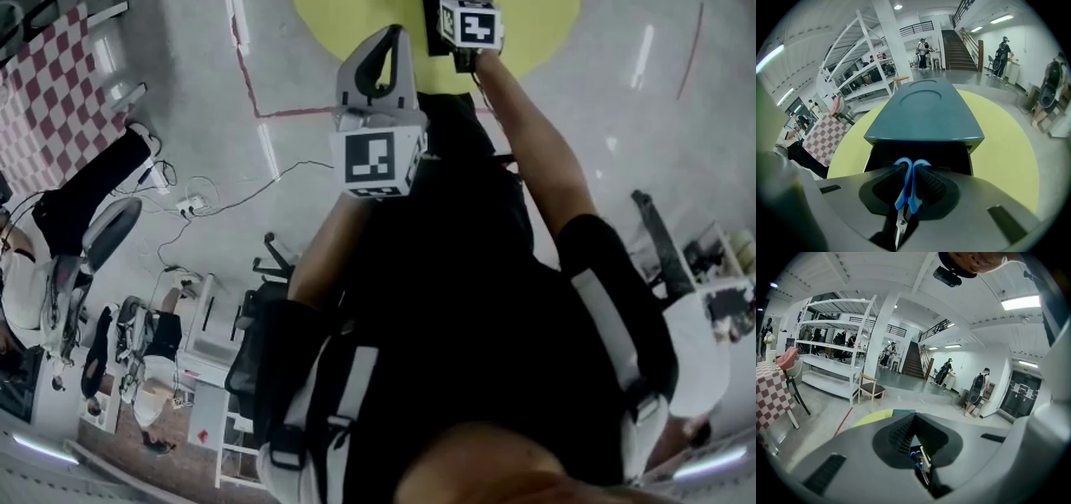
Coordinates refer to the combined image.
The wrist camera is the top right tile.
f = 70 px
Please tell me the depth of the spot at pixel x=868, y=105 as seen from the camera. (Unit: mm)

I'd say 1933 millimetres.

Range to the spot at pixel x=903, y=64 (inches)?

About 47 inches from the camera.

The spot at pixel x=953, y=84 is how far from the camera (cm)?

The depth is 128 centimetres.

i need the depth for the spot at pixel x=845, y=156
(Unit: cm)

About 17 centimetres from the camera.

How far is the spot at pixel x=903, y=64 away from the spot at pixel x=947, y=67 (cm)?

I'd say 205 centimetres.

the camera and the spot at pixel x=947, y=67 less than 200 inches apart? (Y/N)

Y

